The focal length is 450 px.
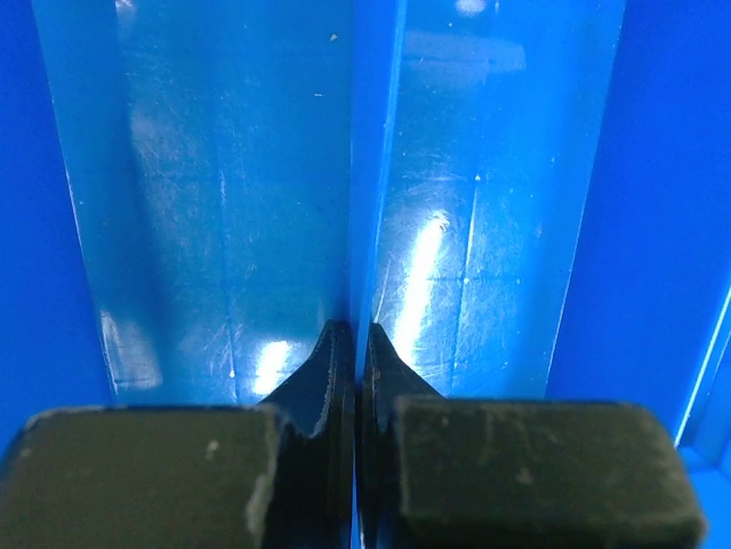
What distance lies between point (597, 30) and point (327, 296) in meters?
0.126

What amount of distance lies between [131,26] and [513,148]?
0.397 feet

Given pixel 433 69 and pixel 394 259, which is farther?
pixel 394 259

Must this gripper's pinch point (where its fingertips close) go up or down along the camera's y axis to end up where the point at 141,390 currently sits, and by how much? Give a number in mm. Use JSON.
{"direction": "down", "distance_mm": 22}

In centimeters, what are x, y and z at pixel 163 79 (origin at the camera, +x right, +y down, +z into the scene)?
(-5.7, -5.6, 12.5)

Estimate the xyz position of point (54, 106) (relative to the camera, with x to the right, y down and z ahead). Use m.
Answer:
(-0.087, -0.047, 0.123)

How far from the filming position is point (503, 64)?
0.142m

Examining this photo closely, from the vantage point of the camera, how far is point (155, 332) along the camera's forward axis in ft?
0.496

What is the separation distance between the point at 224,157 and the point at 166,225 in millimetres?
29

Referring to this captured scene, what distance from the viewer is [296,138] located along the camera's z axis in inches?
5.39

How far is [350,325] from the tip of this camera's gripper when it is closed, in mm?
13

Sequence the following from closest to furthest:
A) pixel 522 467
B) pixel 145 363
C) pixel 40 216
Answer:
pixel 522 467
pixel 40 216
pixel 145 363

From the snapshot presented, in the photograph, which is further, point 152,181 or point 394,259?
point 394,259

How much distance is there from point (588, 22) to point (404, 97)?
0.066m

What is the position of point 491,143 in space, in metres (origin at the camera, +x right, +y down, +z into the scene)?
(0.042, -0.045, 0.151)

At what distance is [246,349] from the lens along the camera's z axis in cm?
15.9

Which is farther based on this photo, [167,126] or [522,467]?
[167,126]

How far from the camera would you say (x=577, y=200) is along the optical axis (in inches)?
6.57

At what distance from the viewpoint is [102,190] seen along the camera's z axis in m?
0.133

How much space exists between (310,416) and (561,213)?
0.437 ft

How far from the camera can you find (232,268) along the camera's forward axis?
0.148 meters

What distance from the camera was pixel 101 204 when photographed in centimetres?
13.4

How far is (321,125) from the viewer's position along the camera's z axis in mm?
137

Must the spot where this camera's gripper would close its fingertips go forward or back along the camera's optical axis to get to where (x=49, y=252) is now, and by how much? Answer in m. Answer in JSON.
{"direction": "back", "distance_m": 0.021}

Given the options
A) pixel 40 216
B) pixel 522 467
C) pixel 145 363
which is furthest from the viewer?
pixel 145 363

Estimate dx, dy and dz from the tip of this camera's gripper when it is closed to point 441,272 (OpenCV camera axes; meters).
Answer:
(0.031, -0.020, 0.016)

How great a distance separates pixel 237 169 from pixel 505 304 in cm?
11.1
